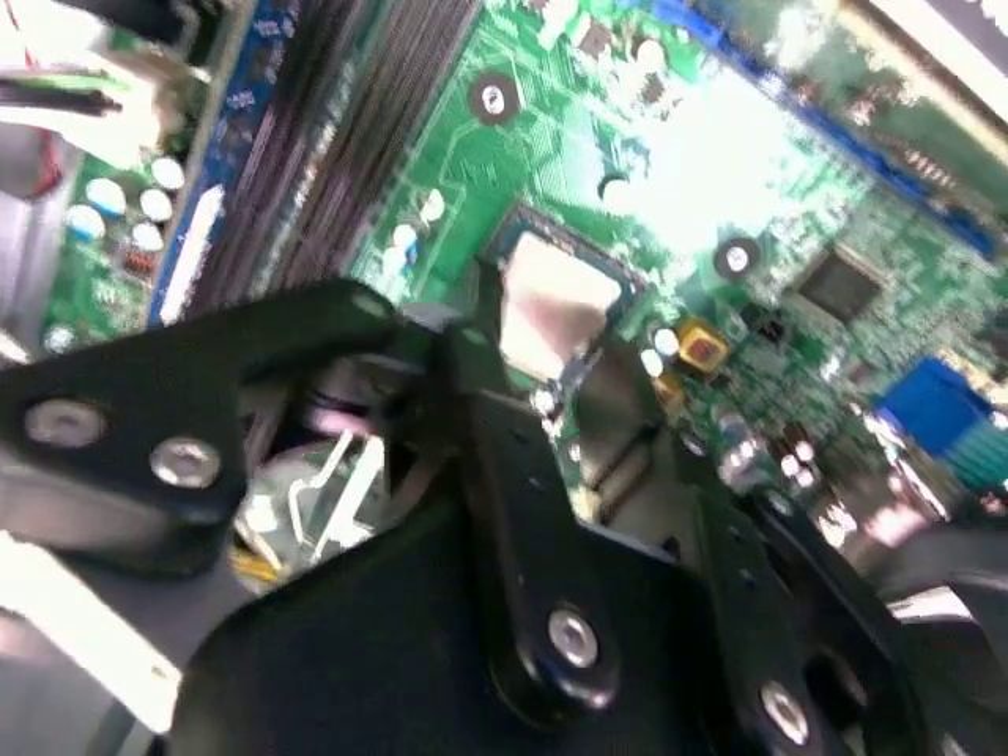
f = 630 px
* **distance from camera to the small square chip seen at (x=838, y=284):** 6.5 inches
* **required jaw opening for the small square chip seen at (x=838, y=284):** 0.6 inches
